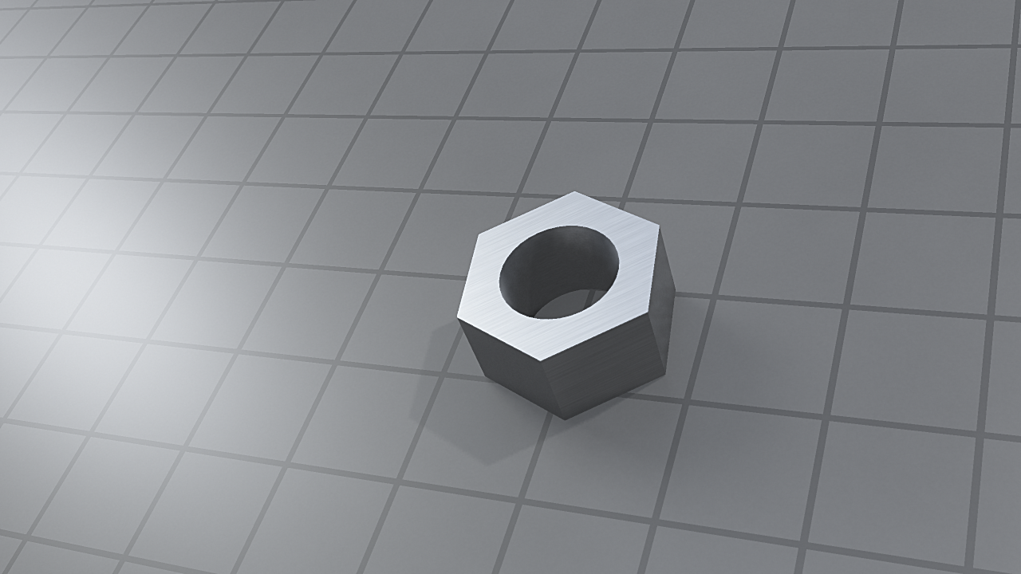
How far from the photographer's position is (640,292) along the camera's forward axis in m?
0.221

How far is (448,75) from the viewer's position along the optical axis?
0.317 m

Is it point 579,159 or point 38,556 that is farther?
point 579,159

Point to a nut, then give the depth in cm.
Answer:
(556, 267), 24.7 cm

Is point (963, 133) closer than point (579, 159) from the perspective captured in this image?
Yes

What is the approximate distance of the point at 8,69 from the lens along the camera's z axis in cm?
38.4

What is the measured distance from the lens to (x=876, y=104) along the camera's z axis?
0.266m

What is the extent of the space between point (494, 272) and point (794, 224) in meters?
0.067

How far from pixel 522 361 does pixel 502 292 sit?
0.058 ft

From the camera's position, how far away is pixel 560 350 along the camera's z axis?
217mm

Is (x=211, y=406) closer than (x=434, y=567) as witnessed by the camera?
No

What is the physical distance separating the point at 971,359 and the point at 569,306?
8.2 cm

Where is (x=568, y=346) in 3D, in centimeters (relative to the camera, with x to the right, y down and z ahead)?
(1.1, 1.1, 21.7)

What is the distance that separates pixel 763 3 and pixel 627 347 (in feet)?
0.406

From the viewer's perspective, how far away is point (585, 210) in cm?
23.9

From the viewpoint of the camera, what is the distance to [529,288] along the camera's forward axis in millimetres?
247

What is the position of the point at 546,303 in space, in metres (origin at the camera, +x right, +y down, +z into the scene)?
(0.008, 0.004, 0.253)

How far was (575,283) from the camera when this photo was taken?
0.252 metres
